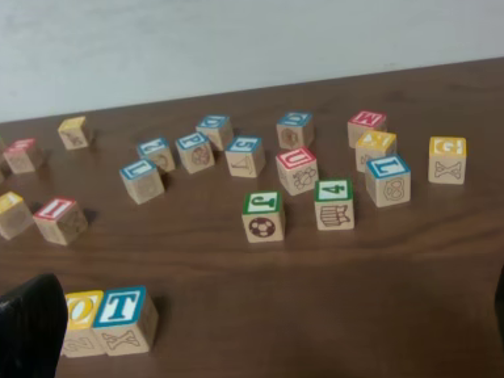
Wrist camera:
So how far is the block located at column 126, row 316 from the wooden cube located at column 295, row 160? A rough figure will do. approx. 8 inches
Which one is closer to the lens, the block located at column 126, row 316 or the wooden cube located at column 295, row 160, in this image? the block
